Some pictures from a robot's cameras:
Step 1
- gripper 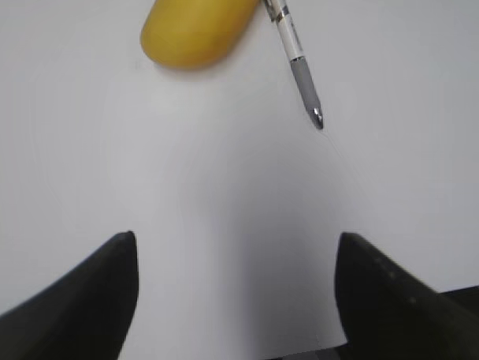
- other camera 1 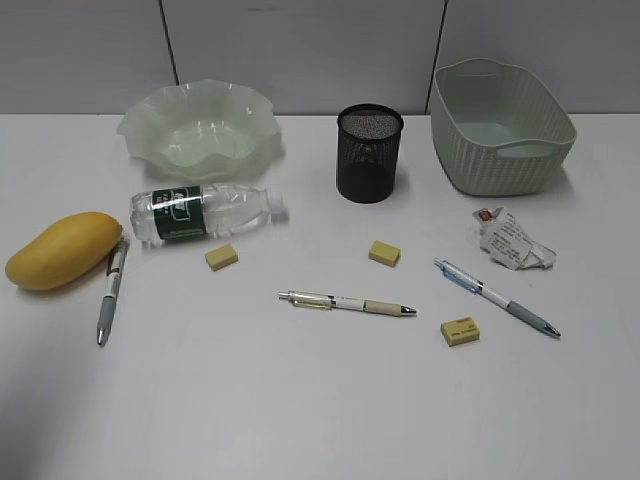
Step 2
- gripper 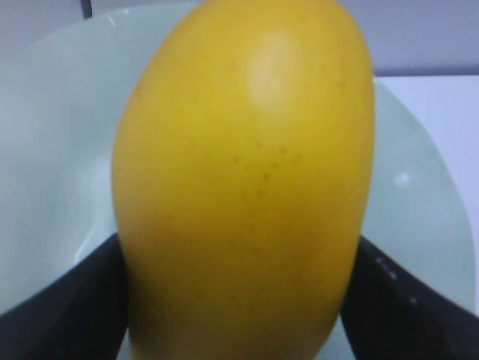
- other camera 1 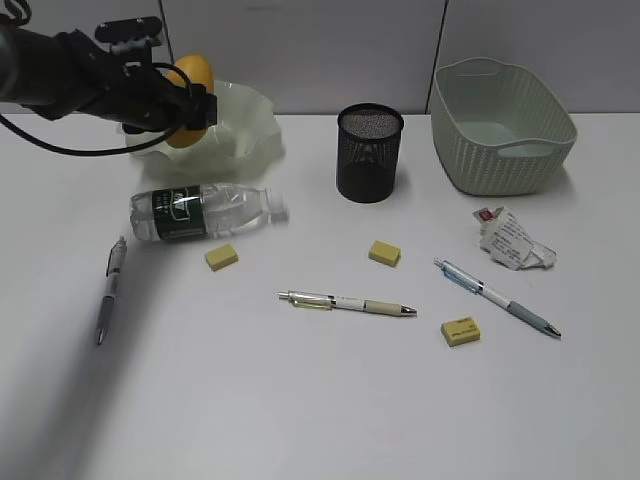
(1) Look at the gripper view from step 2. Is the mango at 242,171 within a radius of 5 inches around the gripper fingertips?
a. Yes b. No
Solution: a
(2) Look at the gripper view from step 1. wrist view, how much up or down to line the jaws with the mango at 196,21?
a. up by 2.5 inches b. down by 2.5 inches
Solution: a
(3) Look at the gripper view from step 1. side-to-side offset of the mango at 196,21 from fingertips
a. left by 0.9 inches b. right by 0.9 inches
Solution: a
